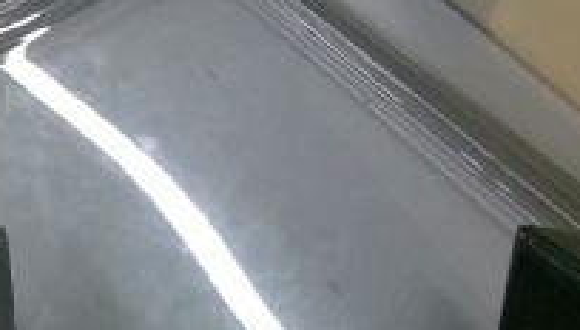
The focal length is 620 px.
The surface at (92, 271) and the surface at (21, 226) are 1.7 cm apart.
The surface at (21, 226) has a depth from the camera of 10.8 cm.
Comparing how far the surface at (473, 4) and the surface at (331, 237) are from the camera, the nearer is the surface at (331, 237).
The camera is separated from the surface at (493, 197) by 12.7 cm.
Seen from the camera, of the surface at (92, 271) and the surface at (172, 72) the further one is the surface at (172, 72).
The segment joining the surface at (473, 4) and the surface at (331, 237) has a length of 6.8 cm.
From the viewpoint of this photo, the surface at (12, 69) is 12.8 cm away.
